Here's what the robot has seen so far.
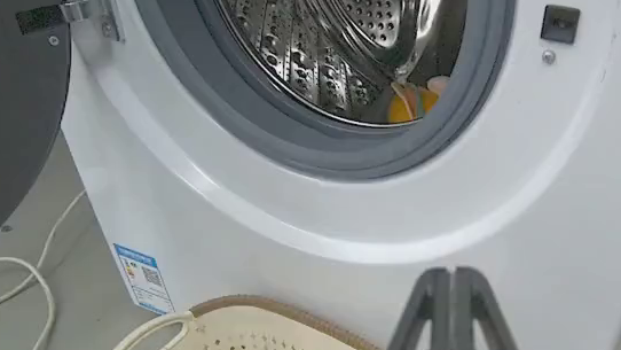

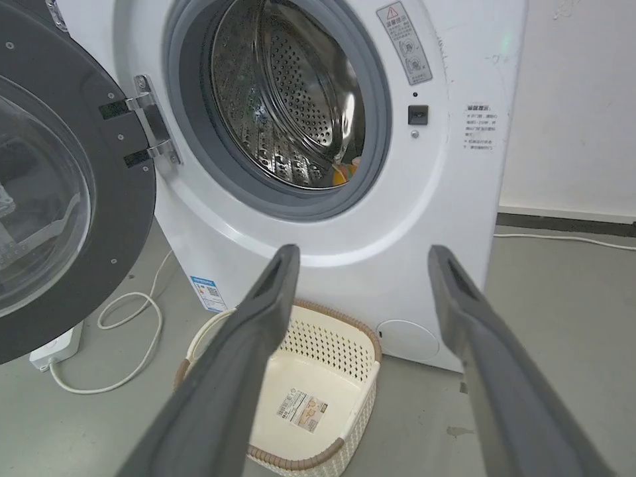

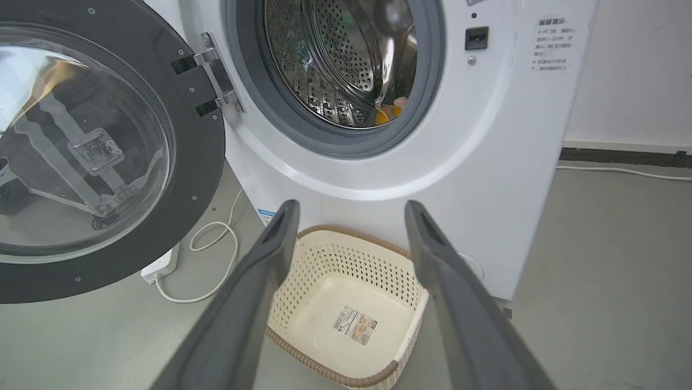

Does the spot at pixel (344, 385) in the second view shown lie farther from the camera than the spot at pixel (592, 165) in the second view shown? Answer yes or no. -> No
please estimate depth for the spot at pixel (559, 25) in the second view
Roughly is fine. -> 0.62 meters
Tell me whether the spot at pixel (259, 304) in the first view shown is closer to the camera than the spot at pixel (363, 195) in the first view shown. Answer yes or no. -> No
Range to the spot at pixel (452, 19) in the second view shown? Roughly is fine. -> 0.28 meters
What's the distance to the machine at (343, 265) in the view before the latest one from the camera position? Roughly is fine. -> 0.52 meters
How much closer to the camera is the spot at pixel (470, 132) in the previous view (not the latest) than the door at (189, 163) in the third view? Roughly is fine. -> 0.14 meters
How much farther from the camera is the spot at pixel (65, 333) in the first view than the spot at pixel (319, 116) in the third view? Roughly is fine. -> 0.30 meters
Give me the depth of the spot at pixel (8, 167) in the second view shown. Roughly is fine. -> 0.42 meters
